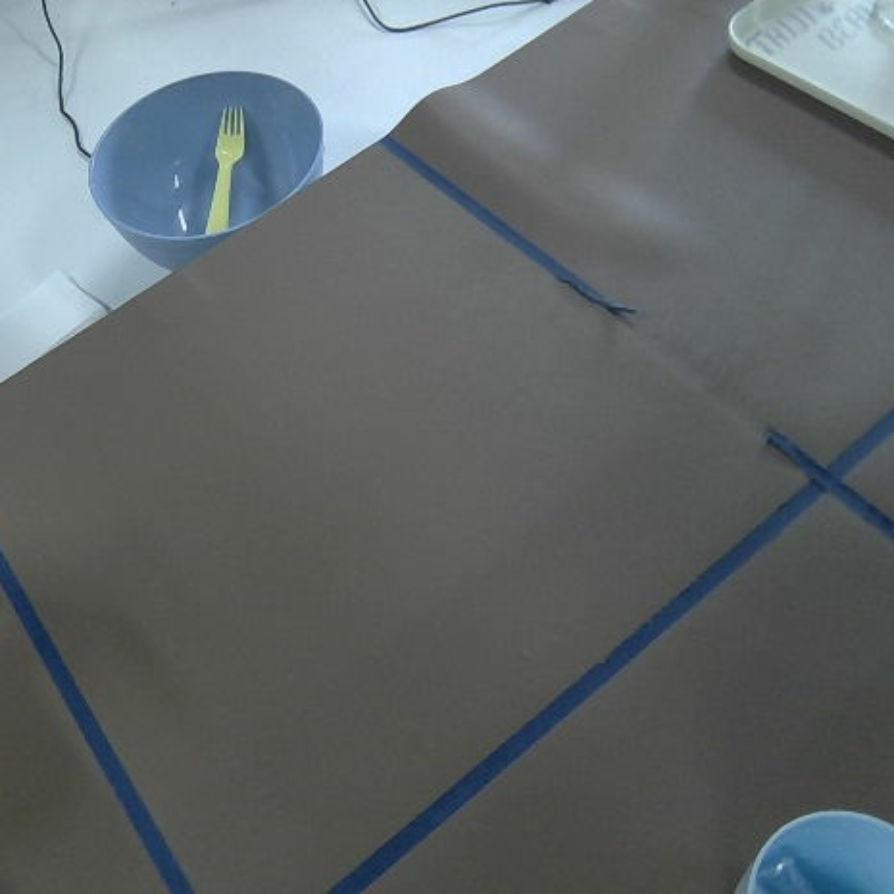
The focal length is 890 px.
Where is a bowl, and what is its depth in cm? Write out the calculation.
Position in the image: (154, 158)
Opposite edges: (107, 217), (302, 93)
Span in pixels = √((302 − 107)² + (217 − 93)²) = 231 px
Actual span ≈ 19.5 cm
Distance = focal length × actual span / span in pixels = 890 × 19.5 / 231 = 75.1 cm
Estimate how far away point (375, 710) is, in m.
0.468
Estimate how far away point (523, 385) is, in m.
0.558
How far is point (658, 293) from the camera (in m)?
0.579
